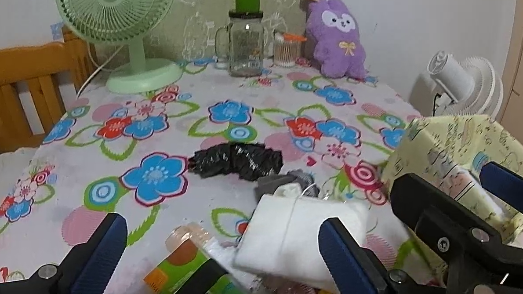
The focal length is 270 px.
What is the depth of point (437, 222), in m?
0.065
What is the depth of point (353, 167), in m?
0.320
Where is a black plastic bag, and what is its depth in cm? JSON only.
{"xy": [236, 161], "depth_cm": 29.9}
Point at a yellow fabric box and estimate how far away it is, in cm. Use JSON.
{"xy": [452, 144], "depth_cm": 25.0}
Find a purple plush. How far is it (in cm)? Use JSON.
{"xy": [339, 38], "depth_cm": 54.2}
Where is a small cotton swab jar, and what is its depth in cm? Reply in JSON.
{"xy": [287, 49], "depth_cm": 59.7}
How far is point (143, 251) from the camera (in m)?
0.232
